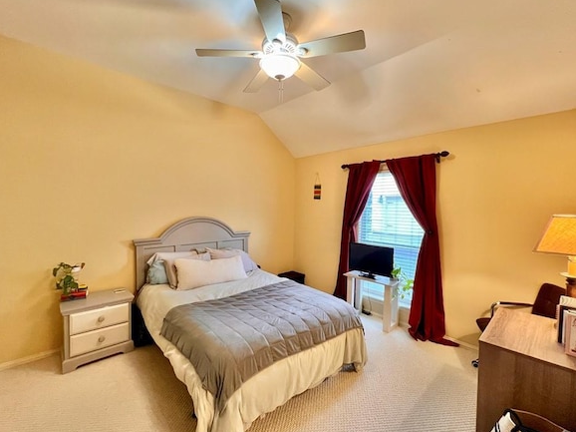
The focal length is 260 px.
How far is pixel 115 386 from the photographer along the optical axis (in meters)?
2.10

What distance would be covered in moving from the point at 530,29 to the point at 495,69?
377mm

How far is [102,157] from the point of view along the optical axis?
8.90 feet

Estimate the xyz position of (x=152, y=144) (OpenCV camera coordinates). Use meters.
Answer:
(-1.60, -0.85, 3.04)

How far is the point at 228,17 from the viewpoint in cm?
190

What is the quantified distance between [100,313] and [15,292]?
0.76 meters

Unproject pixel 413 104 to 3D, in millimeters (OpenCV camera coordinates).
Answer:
(1312, -1180, 2842)

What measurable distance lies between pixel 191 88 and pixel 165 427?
3.27 metres

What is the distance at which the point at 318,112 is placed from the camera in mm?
3442

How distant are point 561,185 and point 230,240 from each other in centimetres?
351

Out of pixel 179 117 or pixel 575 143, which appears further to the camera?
pixel 179 117

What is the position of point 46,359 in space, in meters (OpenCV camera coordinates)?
(-2.29, 1.35, 2.40)

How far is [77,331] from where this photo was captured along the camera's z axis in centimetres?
226

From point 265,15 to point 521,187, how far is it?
2696mm

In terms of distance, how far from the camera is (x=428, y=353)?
109 inches

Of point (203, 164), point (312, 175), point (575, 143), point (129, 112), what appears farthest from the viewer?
point (312, 175)

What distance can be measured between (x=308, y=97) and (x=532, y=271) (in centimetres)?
290

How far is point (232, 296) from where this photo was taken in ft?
8.37

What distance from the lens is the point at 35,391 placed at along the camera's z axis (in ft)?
6.54

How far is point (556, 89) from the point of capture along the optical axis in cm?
224

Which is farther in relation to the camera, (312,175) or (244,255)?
(312,175)

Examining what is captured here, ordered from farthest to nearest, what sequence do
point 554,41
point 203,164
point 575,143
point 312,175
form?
point 312,175, point 203,164, point 575,143, point 554,41

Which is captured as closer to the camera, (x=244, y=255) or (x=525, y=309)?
(x=525, y=309)
